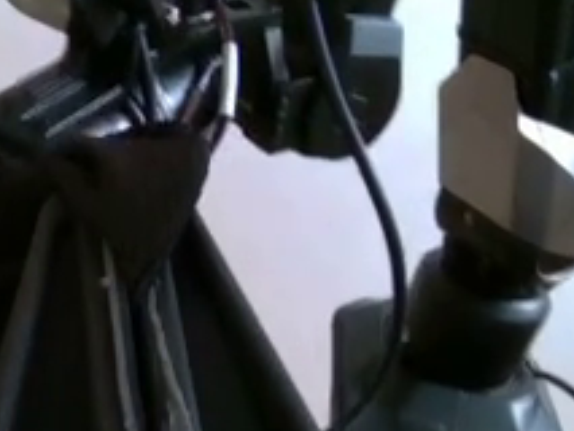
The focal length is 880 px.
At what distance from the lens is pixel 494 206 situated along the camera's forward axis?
556 mm

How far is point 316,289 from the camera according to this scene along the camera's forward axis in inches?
61.89

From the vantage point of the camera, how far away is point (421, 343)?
631 millimetres

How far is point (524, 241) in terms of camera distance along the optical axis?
57.0cm

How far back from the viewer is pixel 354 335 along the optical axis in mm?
676

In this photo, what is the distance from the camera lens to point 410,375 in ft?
2.09

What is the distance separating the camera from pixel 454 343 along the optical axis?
0.62m

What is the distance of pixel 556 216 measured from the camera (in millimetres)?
551
